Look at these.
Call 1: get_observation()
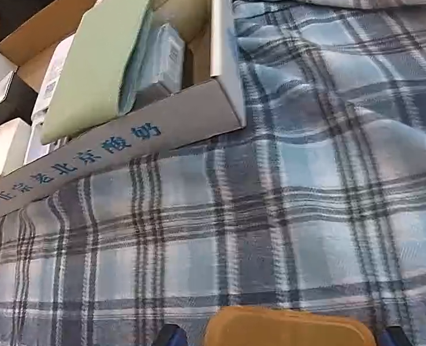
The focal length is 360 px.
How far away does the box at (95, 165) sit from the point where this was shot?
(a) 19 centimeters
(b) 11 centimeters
a
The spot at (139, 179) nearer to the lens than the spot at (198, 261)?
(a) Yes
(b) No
b
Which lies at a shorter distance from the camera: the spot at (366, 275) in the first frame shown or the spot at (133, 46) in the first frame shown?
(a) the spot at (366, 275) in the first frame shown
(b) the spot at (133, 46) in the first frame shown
a
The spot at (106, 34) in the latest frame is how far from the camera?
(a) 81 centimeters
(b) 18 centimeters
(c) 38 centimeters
b
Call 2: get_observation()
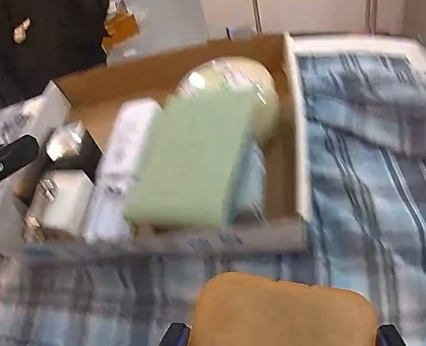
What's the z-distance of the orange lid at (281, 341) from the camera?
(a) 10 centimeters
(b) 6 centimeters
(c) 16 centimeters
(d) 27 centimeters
a
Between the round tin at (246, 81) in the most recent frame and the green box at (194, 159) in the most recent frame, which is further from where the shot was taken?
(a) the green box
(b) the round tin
b
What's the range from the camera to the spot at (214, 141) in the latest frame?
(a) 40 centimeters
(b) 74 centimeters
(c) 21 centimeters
c
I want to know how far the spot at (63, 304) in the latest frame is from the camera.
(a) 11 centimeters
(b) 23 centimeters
b
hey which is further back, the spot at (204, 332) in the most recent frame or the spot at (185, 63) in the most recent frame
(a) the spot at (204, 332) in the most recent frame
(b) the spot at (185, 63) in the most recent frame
b
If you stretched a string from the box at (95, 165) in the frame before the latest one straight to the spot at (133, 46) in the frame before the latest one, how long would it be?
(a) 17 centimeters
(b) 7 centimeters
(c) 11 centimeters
b
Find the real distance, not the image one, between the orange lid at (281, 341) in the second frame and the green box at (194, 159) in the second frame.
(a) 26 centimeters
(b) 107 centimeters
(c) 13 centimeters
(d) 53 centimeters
c
